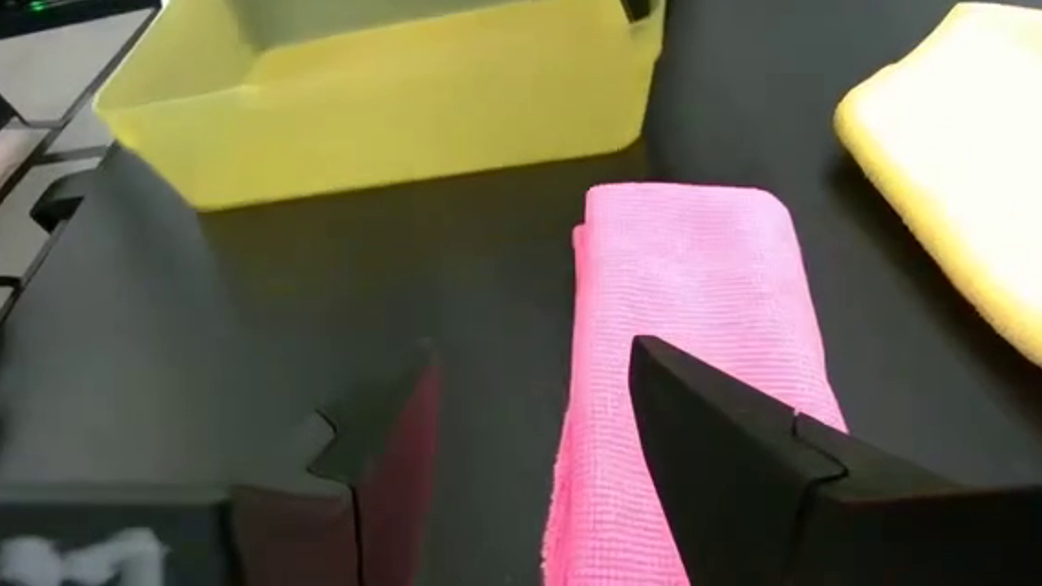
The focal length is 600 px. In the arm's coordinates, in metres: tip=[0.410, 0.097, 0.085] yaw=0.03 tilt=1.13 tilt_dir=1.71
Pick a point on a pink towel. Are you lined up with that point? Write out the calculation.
Pink towel: at (685, 248)
Going straight down, the gripper lands at: (577, 514)
Gap right in the image: about 0.050 m
Gap up in the image: about 0.089 m
Image right, in the arm's axes = (cos(yaw), sin(yaw)) = (cos(0.03), sin(0.03)) = (1.000, 0.030)
Image up, in the arm's axes = (-sin(yaw), cos(yaw)) = (-0.030, 1.000)
Move = gap right * image right + gap up * image up = 0.050 * (1.000, 0.030) + 0.089 * (-0.030, 1.000) = (0.047, 0.090) m
Goal = tip + move = (0.410, 0.097) + (0.047, 0.090) = (0.457, 0.187) m
Distance to move = sqrt(0.047^2 + 0.090^2) = 0.102 m
Lined up (within 0.02 m)? 0.102 >= 0.02, so no
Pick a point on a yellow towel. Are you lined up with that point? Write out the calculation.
Yellow towel: at (945, 125)
Going straight down, the gripper lands at: (577, 514)
Gap right in the image: about 0.153 m
Gap up in the image: about 0.127 m
Image right, in the arm's axes = (cos(yaw), sin(yaw)) = (cos(0.03), sin(0.03)) = (1.000, 0.030)
Image up, in the arm's axes = (-sin(yaw), cos(yaw)) = (-0.030, 1.000)
Move = gap right * image right + gap up * image up = 0.153 * (1.000, 0.030) + 0.127 * (-0.030, 1.000) = (0.149, 0.132) m
Goal = tip + move = (0.410, 0.097) + (0.149, 0.132) = (0.559, 0.229) m
Distance to move = sqrt(0.149^2 + 0.132^2) = 0.199 m
Lined up (within 0.02 m)? 0.199 >= 0.02, so no
